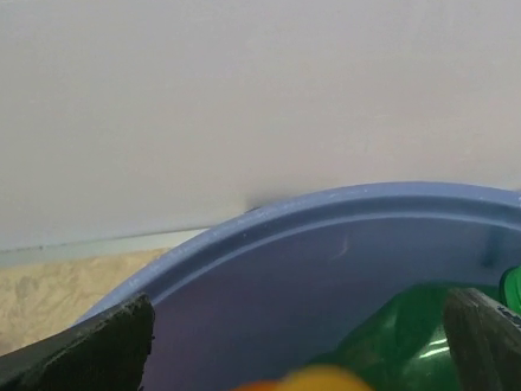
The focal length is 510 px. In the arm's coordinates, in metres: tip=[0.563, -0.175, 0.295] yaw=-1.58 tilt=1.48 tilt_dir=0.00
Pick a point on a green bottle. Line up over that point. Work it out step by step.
Green bottle: pixel (394, 350)
Where the gripper would land: (328, 369)
Error right in the image ≈ 0.025 m
Error up in the image ≈ -0.002 m
Image right, in the arm's axes = (cos(yaw), sin(yaw)) = (cos(-1.58), sin(-1.58)) = (-0.009, -1.000)
Image up, in the arm's axes = (-sin(yaw), cos(yaw)) = (1.000, -0.009)
Move = error right × image right + error up × image up = 0.025 × (-0.009, -1.000) + (-0.002) × (1.000, -0.009) = (-0.002, -0.025) m
New position = tip + move = (0.563, -0.175) + (-0.002, -0.025) = (0.561, -0.200) m
Length of the move = √((-0.002)² + (-0.025)²) = 0.025 m
Lined up before the move (within 0.02 m)? 0.025 ≥ 0.02, so no
